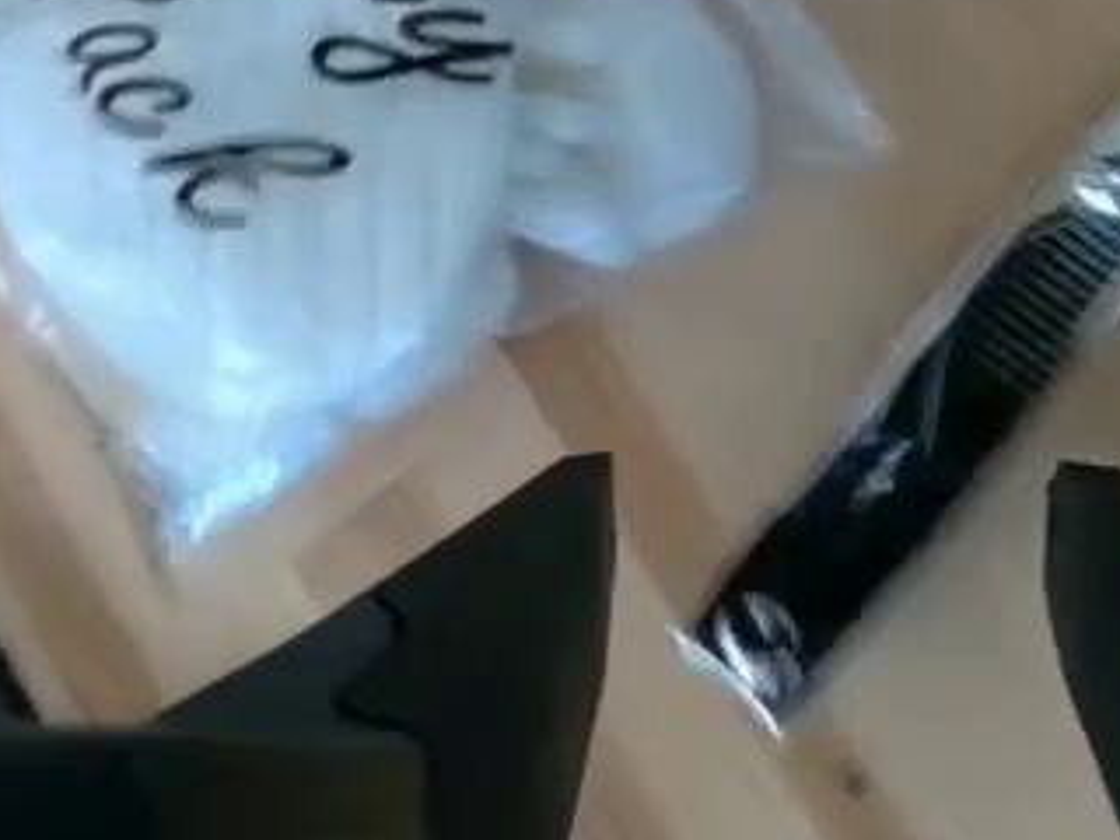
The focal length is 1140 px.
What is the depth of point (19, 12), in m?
0.119
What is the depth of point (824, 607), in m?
0.123
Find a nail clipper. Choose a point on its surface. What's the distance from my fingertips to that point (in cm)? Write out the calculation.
Where the fingertips would meet: pixel (831, 496), depth: about 10.9 cm
Nail clipper: pixel (985, 372), depth: about 11.7 cm
Forward = object depth - fingertip depth = 11.7 - 10.9 = 0.8 cm
Right of the fingertips: about 1.6 cm
Down from the fingertips: about -1.1 cm
Distance = sqrt(forward^2 + right^2 + down^2) = sqrt(0.8^2 + 1.6^2 + (-1.1)^2) = 2.1 cm
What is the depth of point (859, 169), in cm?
12.1
